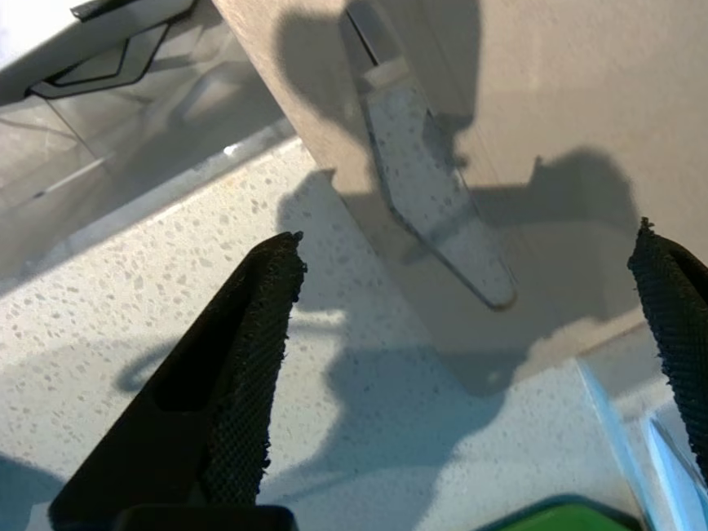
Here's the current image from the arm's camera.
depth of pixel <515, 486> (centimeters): 31.4
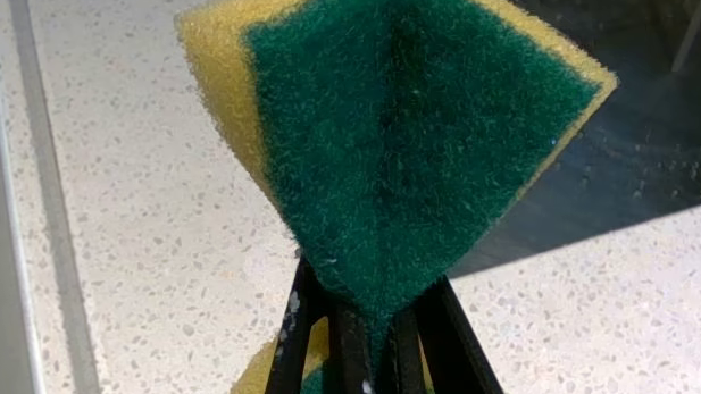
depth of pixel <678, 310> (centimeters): 33.7
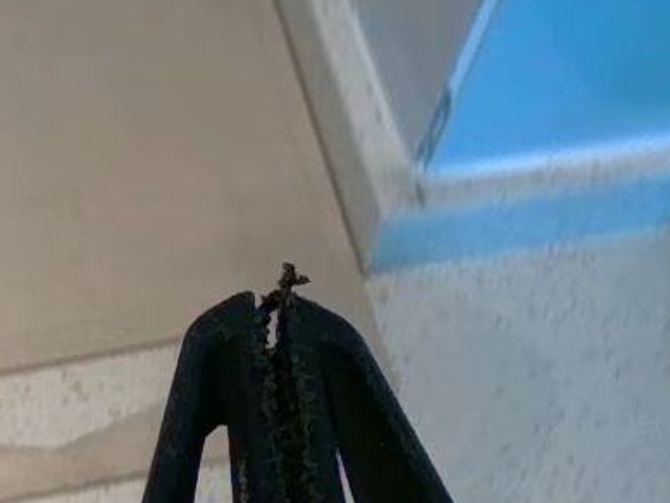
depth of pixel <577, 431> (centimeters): 40.4
